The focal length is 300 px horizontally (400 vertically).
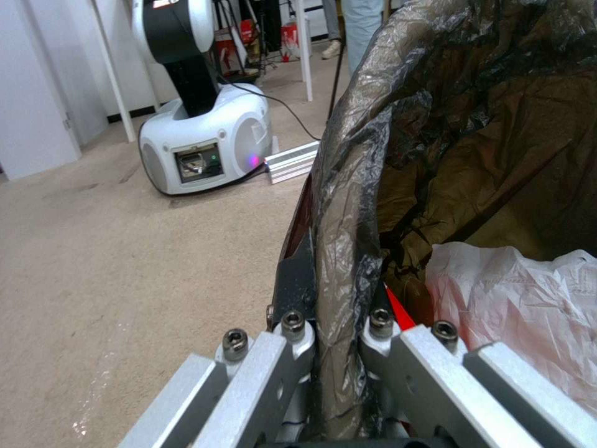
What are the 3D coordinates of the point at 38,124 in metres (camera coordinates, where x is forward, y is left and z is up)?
(1.797, 1.550, 0.461)

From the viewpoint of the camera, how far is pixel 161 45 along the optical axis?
3.397 feet

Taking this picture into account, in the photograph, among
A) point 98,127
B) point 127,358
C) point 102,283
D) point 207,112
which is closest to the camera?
point 127,358

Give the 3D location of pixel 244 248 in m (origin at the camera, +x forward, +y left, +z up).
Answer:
(0.914, 0.161, -0.049)

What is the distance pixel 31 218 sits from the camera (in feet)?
4.45

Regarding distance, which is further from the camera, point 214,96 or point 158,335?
point 214,96

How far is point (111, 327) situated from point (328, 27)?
364.9 centimetres

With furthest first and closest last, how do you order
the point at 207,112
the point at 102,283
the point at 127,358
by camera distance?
the point at 207,112 > the point at 102,283 > the point at 127,358

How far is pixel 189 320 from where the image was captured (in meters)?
0.74

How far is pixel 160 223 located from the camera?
1.11m

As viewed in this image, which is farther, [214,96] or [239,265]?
[214,96]

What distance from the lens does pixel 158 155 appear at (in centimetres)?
115.9

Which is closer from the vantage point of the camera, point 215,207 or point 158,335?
point 158,335

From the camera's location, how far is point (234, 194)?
46.63 inches

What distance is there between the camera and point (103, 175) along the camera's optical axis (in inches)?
62.77

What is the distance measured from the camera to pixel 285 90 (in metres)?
2.33

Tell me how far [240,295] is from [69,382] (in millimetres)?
395

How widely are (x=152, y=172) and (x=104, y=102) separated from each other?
5.648 feet

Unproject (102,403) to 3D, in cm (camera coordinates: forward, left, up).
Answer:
(60.8, 39.4, -26.8)

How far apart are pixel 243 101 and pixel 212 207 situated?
1.132ft

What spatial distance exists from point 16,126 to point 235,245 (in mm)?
1742

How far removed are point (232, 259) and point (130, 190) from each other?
78.9 centimetres

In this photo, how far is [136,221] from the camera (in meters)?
1.15
